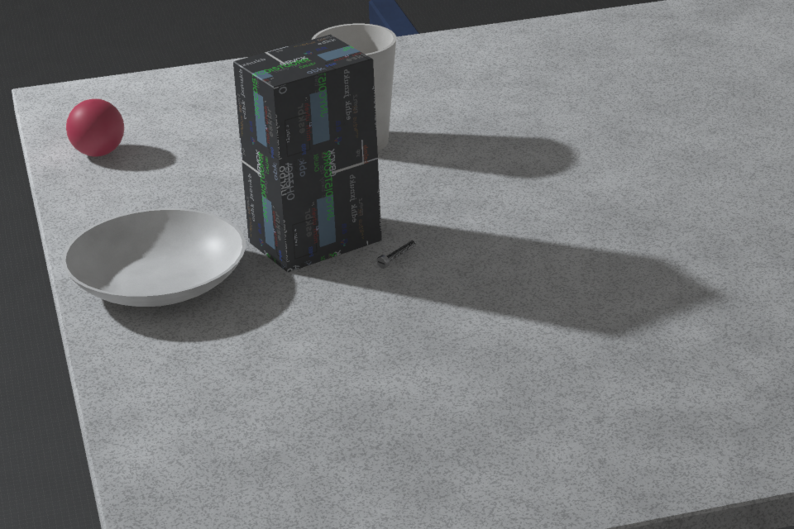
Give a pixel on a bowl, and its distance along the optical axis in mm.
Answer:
(154, 256), 1686 mm

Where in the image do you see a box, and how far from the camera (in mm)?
(308, 150), 1619 mm

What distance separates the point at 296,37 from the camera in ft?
13.159

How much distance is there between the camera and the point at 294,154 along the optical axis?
1.612m

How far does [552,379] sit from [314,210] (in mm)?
283

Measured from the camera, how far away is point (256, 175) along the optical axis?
65.06 inches

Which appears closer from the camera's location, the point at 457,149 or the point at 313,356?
the point at 313,356

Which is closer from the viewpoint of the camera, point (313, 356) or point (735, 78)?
point (313, 356)

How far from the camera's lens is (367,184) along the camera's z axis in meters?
1.669

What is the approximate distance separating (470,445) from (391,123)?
0.577 meters

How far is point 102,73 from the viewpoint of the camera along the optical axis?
3.884 metres

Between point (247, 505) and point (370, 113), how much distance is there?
41.8 cm

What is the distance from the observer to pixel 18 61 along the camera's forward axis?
395.5cm

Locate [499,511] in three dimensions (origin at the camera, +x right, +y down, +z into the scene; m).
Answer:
(0.073, 0.175, 1.346)

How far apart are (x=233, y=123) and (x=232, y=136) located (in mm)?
32

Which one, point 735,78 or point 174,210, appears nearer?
point 174,210

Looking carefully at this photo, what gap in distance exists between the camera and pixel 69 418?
277.1cm

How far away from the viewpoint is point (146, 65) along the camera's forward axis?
12.826ft

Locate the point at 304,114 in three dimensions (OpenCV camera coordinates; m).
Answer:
(-0.078, -0.126, 1.601)
